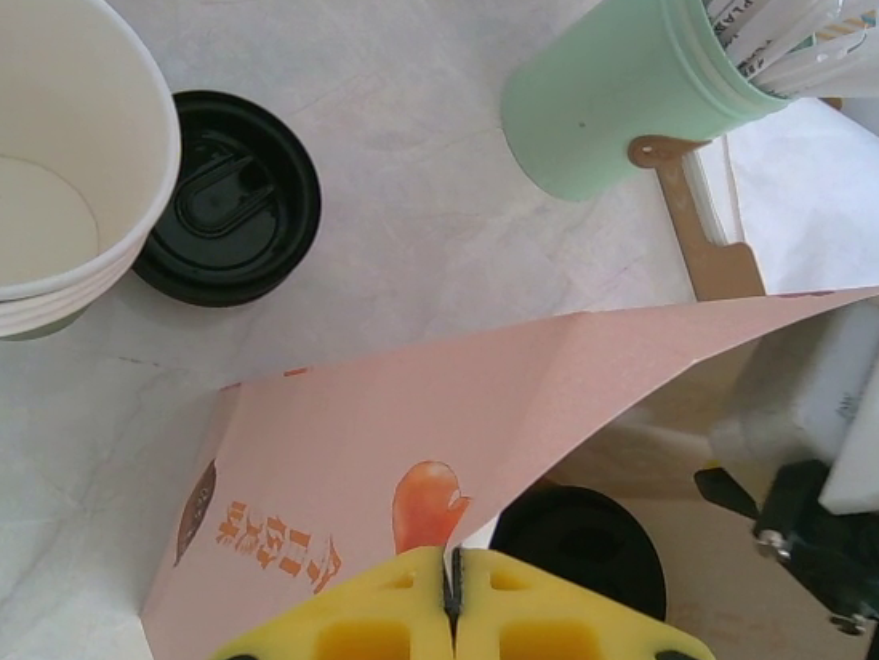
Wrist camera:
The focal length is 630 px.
- Check the wrist cam and decide if the hand goes up or down to aim at the mug located at [610, 95].
= up
- how far forward must the claw go to be level with the mug located at [610, 95]
Use centimeters.
= 31.4
- Is the mug located at [610, 95] to the gripper's left or to its right?
= right
- Tool tip moves 2 cm along its heading. Still short of the bag located at [428, 425] afterwards?
= yes
